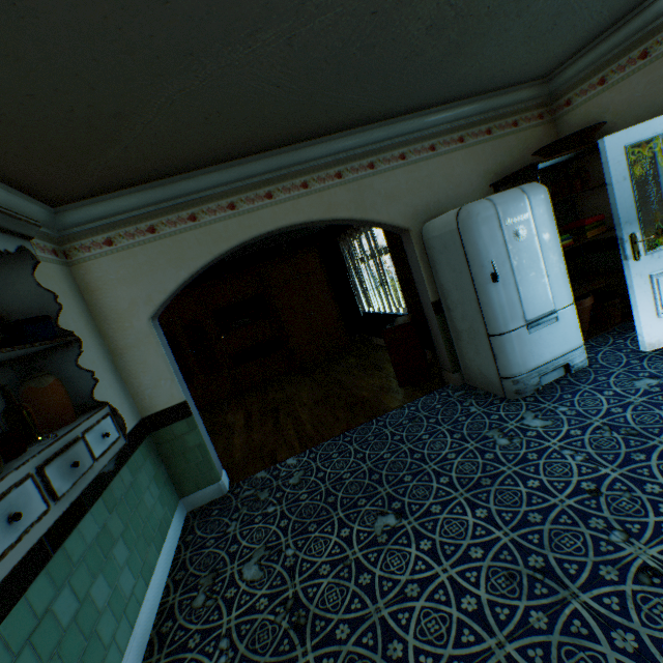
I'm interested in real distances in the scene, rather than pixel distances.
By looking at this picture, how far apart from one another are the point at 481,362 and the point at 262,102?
3247mm

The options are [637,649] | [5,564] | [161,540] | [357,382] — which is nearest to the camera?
[5,564]

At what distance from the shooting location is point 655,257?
317cm

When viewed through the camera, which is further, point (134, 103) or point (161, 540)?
point (161, 540)

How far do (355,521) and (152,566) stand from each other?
1.60 meters

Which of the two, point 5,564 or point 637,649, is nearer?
point 5,564

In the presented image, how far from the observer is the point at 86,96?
184 cm

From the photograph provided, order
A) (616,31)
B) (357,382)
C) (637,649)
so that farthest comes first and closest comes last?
1. (357,382)
2. (616,31)
3. (637,649)

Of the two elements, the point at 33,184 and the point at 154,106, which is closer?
the point at 154,106

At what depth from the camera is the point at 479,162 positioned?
4055mm

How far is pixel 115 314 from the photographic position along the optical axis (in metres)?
3.23

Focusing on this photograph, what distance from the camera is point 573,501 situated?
2.08 meters

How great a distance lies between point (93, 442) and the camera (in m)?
1.81

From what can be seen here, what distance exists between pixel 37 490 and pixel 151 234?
2561 millimetres

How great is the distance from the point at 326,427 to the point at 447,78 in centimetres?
402

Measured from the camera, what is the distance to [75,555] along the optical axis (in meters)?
1.87

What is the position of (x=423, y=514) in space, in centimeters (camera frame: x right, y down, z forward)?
(66, 133, 240)

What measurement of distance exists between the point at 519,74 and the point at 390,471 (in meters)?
4.41

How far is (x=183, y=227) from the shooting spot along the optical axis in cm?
332

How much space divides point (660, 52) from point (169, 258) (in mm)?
5115

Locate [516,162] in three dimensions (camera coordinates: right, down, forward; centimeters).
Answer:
(233, -214, 418)

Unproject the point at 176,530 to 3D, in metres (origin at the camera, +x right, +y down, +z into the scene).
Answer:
(-1.47, 1.89, 3.14)

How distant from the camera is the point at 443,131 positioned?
391cm
